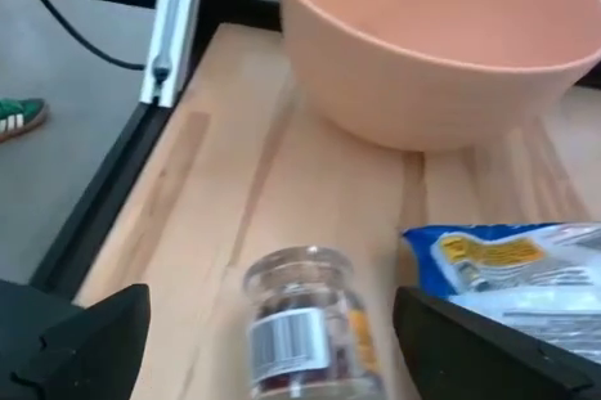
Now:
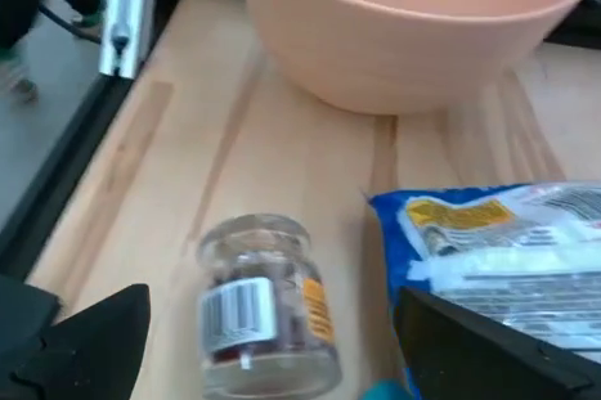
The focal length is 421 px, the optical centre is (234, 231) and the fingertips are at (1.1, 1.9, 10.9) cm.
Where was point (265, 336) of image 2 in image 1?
[318, 365]
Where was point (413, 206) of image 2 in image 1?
[447, 241]
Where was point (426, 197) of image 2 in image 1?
[458, 233]
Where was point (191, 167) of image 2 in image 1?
[228, 196]
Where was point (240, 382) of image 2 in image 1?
out of view
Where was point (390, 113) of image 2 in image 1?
[418, 150]
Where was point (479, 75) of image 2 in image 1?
[509, 119]
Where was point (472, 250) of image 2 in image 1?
[509, 287]
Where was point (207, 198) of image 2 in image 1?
[245, 226]
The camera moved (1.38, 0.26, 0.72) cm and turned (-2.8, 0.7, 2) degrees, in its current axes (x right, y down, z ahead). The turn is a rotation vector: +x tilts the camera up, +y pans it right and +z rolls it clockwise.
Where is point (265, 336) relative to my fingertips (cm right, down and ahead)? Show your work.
Match in image 1: (318, 365)
Lens distortion: small
Without the rotation = (318, 365) rotated by (2.8, -0.7, -2) degrees = (316, 340)
Shift in x = 316 - 265 = 51 px
Pixels from centre = 316 - 234 = 82 px
Depth = (focal length · move right - pixels from centre · move ahead) / shift = (421 · 1.38 - 82 · 0.72) / 51 = (580.98 - 59.04) / 51 = 521.94 / 51 = 10.2 cm
Right of the camera = (x - centre x) · depth / focal length = (265 - 234) · 10.2 / 421 = 0.8 cm
Down from the camera = (y - centre y) · depth / focal length = (336 - 231) · 10.2 / 421 = 2.5 cm
From the fingertips = (right, down, depth) - fingertips = (0.8, 2.5, 10.2) - (1.1, 1.9, 10.9) = (-0.3, 0.6, -0.7) cm
Is that point where the fingertips would close? yes
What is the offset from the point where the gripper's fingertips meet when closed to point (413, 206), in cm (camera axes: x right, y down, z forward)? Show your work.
Match in image 1: (447, 241)
Lens distortion: small
Without the rotation = (447, 241) rotated by (2.8, -0.7, -2) degrees = (441, 213)
Shift in x = 441 - 413 = 28 px
Pixels from centre = 441 - 234 = 207 px
Depth = (focal length · move right - pixels from centre · move ahead) / shift = (421 · 1.38 - 207 · 0.72) / 28 = (580.98 - 149.04) / 28 = 431.94 / 28 = 15.4 cm
Right of the camera = (x - centre x) · depth / focal length = (413 - 234) · 15.4 / 421 = 6.5 cm
Down from the camera = (y - centre y) · depth / focal length = (206 - 231) · 15.4 / 421 = -0.9 cm
From the fingertips = (right, down, depth) - fingertips = (6.5, -0.9, 15.4) - (1.1, 1.9, 10.9) = (5.4, -2.8, 4.5) cm
Is that point where the fingertips would close? no
